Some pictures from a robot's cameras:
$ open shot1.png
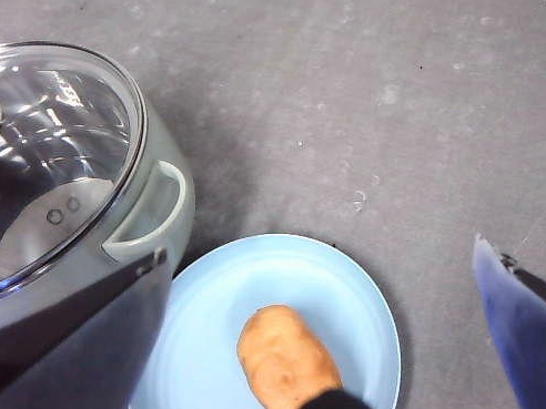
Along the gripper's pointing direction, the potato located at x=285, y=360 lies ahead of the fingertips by 14.7 centimeters.
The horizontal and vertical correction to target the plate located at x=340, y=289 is 1.2 centimeters right and 17.0 centimeters down.
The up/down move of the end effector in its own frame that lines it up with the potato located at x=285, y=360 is 16.8 centimeters down.
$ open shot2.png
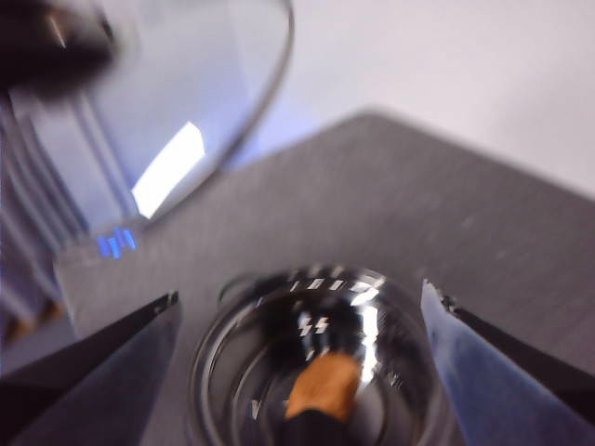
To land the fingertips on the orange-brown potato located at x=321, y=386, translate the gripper 1.7 centimeters right, 22.7 centimeters down and 21.0 centimeters forward.
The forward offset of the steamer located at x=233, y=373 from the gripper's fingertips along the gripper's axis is 24.6 centimeters.
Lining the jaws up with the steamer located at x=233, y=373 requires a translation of 7.6 centimeters left and 24.2 centimeters down.
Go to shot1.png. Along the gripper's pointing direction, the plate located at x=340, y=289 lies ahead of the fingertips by 22.8 centimeters.
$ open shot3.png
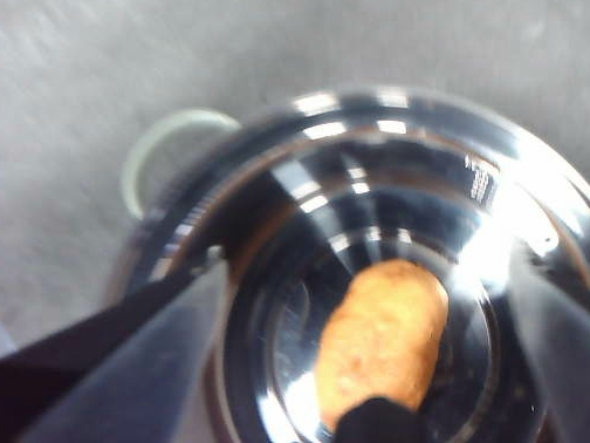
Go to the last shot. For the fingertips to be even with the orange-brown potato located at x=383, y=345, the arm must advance 9.5 centimeters.
